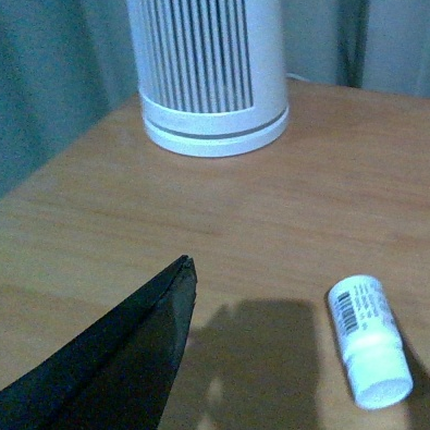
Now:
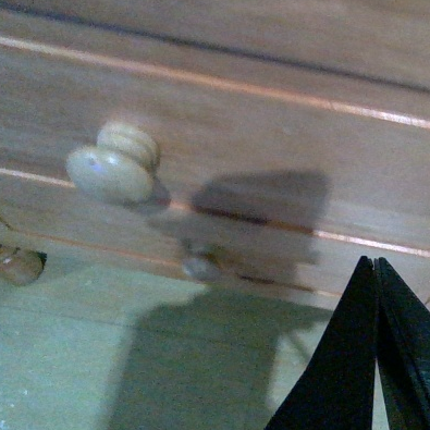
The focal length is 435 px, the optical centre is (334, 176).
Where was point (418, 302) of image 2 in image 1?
on the gripper
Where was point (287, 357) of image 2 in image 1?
out of view
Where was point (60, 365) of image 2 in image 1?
out of view
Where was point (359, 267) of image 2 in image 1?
on the gripper
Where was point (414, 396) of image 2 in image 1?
on the gripper
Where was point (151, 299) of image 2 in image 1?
out of view
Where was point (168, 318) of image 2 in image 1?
out of view
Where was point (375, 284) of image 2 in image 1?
on the gripper
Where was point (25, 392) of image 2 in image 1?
out of view
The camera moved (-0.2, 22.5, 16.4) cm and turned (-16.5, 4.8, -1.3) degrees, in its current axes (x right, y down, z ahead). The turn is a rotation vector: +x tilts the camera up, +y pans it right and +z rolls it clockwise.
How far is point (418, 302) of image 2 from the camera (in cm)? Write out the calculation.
In image 1: it moves with the camera, so can't triangulate
Depth by eye ≈ 8.3 cm
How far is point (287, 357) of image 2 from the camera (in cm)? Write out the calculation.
In image 1: out of view, so can't triangulate
Depth by eye ≈ 41.1 cm
